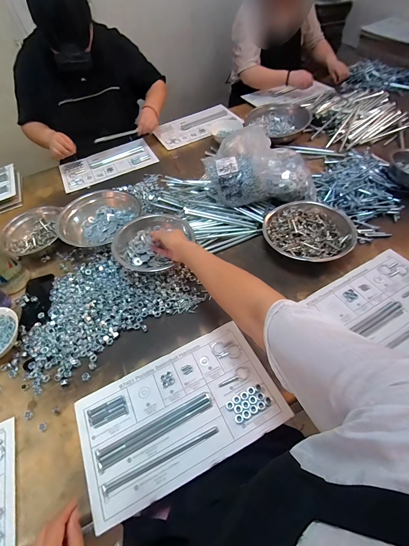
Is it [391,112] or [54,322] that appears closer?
[54,322]

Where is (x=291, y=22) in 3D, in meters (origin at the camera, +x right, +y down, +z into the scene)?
(0.390, -1.120, 1.221)

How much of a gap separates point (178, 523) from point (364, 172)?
94.5cm

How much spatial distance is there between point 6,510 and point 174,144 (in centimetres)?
121.9

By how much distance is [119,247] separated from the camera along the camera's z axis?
0.687m

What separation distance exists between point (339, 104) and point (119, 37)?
917 mm

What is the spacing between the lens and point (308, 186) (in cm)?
80.1

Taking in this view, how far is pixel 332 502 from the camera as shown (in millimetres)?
226

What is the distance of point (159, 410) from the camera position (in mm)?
541

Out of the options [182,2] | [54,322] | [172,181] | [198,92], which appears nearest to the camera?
[54,322]

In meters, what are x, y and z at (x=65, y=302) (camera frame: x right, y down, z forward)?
(-0.357, 0.076, 0.700)

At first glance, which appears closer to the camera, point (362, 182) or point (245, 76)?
point (362, 182)

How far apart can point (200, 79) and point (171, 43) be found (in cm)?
24.5

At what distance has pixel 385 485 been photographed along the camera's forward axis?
0.198 metres

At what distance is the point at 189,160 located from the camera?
104.6 cm

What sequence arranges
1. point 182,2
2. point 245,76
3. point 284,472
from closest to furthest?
point 284,472 < point 245,76 < point 182,2

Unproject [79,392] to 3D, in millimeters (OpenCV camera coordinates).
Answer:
(-268, 256, 585)

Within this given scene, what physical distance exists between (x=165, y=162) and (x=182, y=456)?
38.59 inches

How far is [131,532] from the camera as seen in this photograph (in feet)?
1.627

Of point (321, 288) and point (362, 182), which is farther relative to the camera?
point (362, 182)

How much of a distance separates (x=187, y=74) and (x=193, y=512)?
2.076 meters

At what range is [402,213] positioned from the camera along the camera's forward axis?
777 millimetres

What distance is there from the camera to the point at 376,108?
3.394ft
